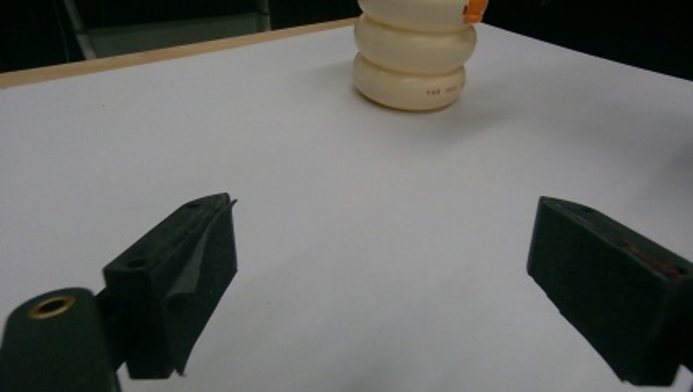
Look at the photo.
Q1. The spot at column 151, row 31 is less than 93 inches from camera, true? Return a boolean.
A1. True

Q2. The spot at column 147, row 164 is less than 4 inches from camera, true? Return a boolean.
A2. False

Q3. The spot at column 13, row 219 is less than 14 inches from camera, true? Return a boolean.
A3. True

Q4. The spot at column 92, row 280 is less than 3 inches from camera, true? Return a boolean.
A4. False

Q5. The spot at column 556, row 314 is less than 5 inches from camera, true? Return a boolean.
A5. False

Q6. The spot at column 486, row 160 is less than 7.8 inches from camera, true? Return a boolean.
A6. False

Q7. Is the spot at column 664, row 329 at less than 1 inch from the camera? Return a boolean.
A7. False

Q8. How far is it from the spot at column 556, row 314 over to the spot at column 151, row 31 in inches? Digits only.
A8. 69

